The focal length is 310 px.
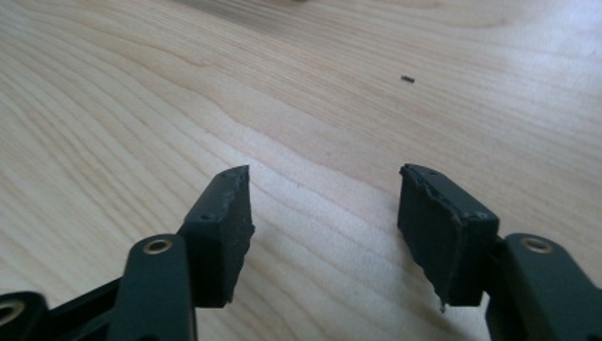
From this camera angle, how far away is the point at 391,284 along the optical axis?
0.099 metres

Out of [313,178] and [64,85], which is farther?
[64,85]

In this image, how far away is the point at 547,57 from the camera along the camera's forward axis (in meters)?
0.134

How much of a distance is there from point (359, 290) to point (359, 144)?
2.22 inches

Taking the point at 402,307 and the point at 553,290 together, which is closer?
the point at 553,290

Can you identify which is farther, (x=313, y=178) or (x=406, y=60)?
(x=406, y=60)

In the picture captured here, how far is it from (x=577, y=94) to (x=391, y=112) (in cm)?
7.3

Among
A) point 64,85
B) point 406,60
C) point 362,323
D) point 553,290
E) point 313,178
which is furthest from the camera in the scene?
point 64,85

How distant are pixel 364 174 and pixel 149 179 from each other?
0.297ft

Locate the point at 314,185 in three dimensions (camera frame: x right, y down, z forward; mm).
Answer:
(6, 5, 120)

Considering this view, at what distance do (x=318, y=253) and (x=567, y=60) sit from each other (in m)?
0.135

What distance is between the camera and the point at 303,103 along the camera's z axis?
14.0 centimetres

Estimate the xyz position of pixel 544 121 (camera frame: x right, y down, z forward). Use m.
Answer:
(0.096, -0.019, 0.119)

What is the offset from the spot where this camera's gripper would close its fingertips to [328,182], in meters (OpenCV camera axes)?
(0.002, -0.004, 0.007)

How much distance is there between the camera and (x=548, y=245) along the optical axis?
0.064 meters

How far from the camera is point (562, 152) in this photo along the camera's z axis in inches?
4.43

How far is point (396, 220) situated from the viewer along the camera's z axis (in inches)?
4.30

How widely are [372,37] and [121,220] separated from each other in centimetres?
14.3

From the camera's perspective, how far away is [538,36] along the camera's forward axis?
0.459ft

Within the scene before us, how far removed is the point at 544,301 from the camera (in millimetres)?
51

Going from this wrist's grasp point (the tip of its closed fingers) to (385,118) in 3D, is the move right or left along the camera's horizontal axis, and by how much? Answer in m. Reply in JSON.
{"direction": "right", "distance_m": 0.027}

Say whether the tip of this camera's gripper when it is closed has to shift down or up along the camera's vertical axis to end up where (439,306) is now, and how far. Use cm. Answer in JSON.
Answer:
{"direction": "down", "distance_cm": 3.3}

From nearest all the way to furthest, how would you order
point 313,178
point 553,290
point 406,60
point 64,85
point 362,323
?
point 553,290
point 362,323
point 313,178
point 406,60
point 64,85

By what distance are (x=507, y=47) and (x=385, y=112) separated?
0.067 meters

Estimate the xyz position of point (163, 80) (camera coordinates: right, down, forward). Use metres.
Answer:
(-0.071, -0.048, 0.162)

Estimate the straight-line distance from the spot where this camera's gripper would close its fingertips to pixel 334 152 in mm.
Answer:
21

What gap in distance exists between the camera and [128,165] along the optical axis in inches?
5.42
